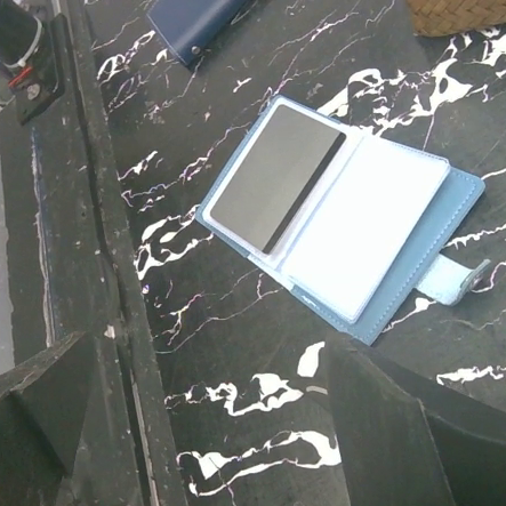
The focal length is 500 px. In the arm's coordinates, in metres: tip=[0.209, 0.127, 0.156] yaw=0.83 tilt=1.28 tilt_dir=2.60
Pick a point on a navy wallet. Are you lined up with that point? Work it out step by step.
Navy wallet: pixel (194, 23)
Spot straight below the gripper: (351, 389)
Offset right in the picture ≈ -0.087 m
Offset up in the picture ≈ 0.291 m
Picture right, in the arm's axes = (cos(yaw), sin(yaw)) = (cos(0.83), sin(0.83)) = (0.675, 0.738)
Picture up, in the arm's axes = (-sin(yaw), cos(yaw)) = (-0.738, 0.675)
Move = offset right * picture right + offset up * picture up = -0.087 * (0.675, 0.738) + 0.291 * (-0.738, 0.675) = (-0.273, 0.132) m
Goal = tip + move = (0.209, 0.127) + (-0.273, 0.132) = (-0.064, 0.259) m
Distance to move = sqrt((-0.273)^2 + 0.132^2) = 0.303 m
Lined up (within 0.02 m)? 0.303 >= 0.02, so no
